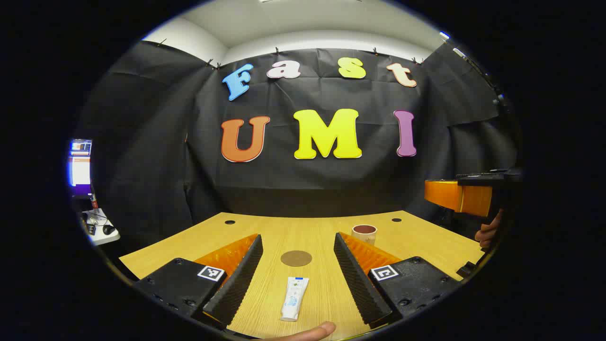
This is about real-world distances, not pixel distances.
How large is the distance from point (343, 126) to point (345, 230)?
58.0 cm

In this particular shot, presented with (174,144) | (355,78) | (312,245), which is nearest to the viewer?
(312,245)

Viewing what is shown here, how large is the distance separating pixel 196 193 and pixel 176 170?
202 millimetres

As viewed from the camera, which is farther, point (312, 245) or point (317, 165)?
point (317, 165)

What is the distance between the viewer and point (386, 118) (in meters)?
0.72

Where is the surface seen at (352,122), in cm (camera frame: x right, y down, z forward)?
(28.0, -32.2, 74.4)

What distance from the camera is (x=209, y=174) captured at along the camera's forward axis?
72.9cm

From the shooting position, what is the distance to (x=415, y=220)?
56.1 cm

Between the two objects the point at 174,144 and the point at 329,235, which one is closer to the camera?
the point at 329,235

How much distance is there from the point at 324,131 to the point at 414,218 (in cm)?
71.2

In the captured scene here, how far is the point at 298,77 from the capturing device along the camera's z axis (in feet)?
2.48

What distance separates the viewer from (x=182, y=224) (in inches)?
25.76

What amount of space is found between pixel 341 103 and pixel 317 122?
19.9 centimetres

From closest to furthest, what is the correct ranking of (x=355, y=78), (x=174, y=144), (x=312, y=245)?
(x=312, y=245) → (x=174, y=144) → (x=355, y=78)

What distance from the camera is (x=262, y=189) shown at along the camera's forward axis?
0.75 m

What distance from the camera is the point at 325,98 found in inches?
29.42

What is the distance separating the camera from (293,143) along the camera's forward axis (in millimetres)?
755

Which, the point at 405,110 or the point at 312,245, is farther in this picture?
the point at 405,110

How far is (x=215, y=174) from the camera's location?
0.75 metres

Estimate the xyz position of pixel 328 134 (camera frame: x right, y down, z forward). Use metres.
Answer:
(0.142, -0.233, 0.746)

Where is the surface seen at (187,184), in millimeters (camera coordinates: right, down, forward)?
(-664, 68, 702)

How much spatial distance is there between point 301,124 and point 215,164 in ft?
1.75

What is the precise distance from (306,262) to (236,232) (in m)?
0.32
